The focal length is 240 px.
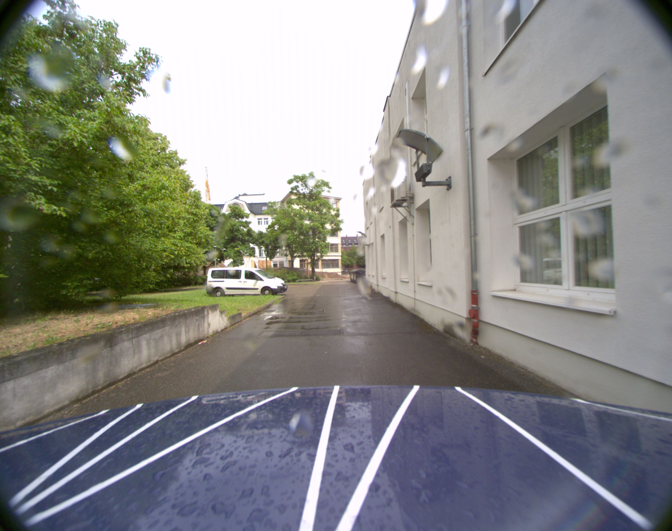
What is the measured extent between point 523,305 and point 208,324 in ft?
21.5

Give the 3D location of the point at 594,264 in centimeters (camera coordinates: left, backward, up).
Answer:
(-324, -298, 5)

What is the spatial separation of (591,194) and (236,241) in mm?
32669

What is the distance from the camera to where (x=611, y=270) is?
234 cm

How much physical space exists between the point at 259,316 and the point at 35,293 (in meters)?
5.81

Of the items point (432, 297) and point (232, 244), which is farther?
point (232, 244)

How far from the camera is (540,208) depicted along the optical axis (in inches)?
150

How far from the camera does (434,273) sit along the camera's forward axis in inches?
231

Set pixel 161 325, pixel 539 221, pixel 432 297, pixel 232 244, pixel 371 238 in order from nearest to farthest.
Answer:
pixel 539 221, pixel 161 325, pixel 432 297, pixel 371 238, pixel 232 244

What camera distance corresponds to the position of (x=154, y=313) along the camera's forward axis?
20.0 feet

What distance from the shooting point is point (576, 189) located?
3173 millimetres

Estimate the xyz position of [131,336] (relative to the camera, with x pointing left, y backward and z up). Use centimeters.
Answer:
(326, -373, -108)

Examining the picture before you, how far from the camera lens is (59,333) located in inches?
158

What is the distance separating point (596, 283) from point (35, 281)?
1135cm

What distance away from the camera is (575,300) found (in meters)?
2.96

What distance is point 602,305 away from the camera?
279 cm

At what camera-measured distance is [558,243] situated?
344 cm

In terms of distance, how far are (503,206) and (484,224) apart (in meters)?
0.38

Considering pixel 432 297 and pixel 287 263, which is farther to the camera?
pixel 287 263

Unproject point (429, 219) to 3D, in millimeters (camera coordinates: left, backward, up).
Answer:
(-2821, -7188, 1473)

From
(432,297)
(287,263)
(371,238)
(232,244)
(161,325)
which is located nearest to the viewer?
(161,325)

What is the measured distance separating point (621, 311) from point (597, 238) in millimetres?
1283
